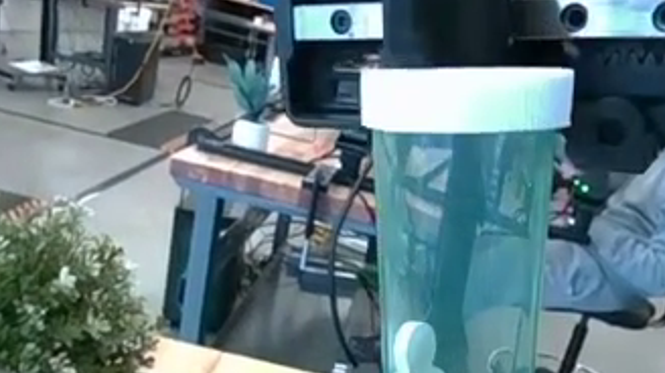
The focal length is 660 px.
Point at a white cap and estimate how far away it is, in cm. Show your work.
Position in the image: (447, 100)
Edge pixels: (361, 100), (572, 100)
Apparent span = 572 − 361 = 211 px
Real span ≈ 2.7 cm
Depth = focal length × real span ÷ apparent span = 660 × 2.7 ÷ 211 = 8.4 cm
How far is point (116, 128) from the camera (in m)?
4.693
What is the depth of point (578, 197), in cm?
176.5
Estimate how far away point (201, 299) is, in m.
1.718
